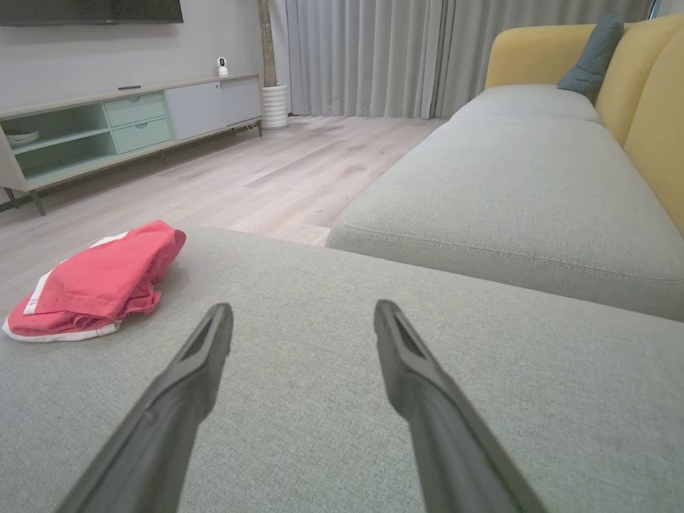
Does the camera see the spot at pixel (x=419, y=365) from a shorter distance than the garment near (x=102, y=288)? -> yes
Give the depth of the low TV cabinet near (x=113, y=128) relative to the camera. No need to be exact. Tell me briefly. -> About 198 centimeters.
The spot at pixel (x=258, y=434) or the spot at pixel (x=305, y=318), farther from camera? Tell me briefly. -> That would be the spot at pixel (x=305, y=318).
which of the spot at pixel (x=504, y=323) and the spot at pixel (x=434, y=127) does the camera see from farther away
Tell me briefly. -> The more distant is the spot at pixel (x=434, y=127).
Depth to the spot at pixel (x=596, y=448), please. No need to be exact. Tell me briefly. -> I'd say 22 centimeters.
